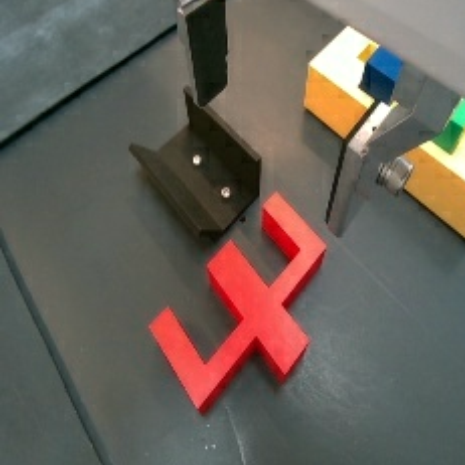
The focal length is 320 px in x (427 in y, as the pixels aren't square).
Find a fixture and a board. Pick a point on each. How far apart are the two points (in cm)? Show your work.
Fixture: pixel (202, 172), depth ≈ 36.5 cm
Board: pixel (343, 85), depth ≈ 35.7 cm
Offset across the image ≈ 17.7 cm
Depth offset = 36.5 - 35.7 = 0.8 cm
Straight-line distance = sqrt(offset across the image^2 + depth offset^2) = sqrt(17.7^2 + 0.8^2) = 17.7 cm
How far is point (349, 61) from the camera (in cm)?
37.6
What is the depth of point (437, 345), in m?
0.288
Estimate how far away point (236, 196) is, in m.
0.351
